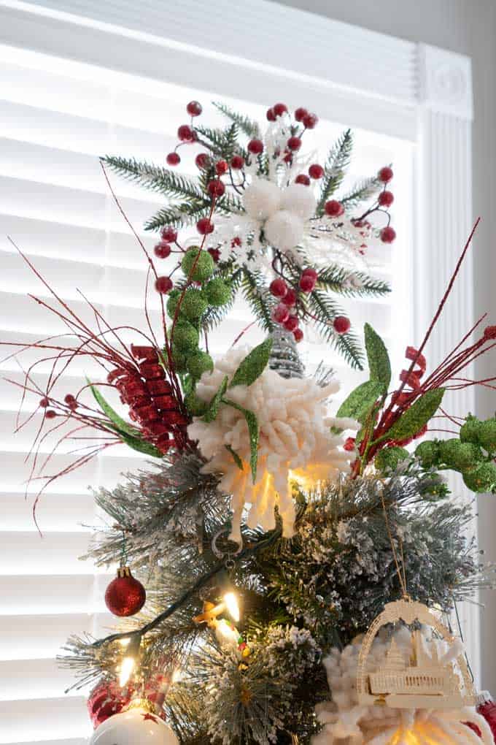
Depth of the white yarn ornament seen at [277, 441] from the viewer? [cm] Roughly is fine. Seen from the camera, the white yarn ornament seen at [277, 441] lies at a depth of 127cm.
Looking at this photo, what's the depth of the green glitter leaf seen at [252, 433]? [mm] In camera coordinates, the green glitter leaf seen at [252, 433] has a depth of 1252mm.
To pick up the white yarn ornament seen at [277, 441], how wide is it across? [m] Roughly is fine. The white yarn ornament seen at [277, 441] measures 0.17m across.
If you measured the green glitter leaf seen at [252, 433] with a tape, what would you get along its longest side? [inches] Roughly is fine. The longest side of the green glitter leaf seen at [252, 433] is approximately 4in.
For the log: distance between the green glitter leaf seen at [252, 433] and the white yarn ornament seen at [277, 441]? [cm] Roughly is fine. The straight-line distance between the green glitter leaf seen at [252, 433] and the white yarn ornament seen at [277, 441] is 3cm.
